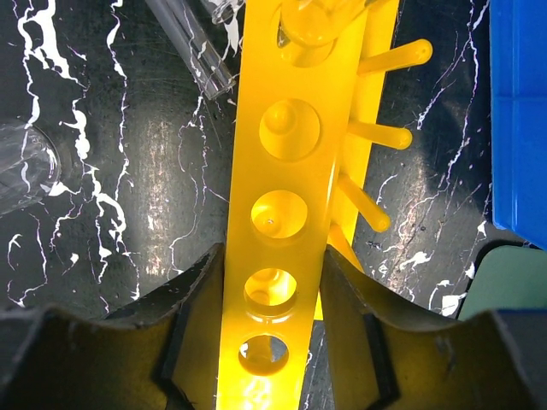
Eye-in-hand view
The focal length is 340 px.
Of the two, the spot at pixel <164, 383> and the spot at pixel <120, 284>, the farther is the spot at pixel <120, 284>.
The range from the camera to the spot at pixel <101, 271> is 228 mm.
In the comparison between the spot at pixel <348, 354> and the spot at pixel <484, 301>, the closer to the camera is the spot at pixel <348, 354>.
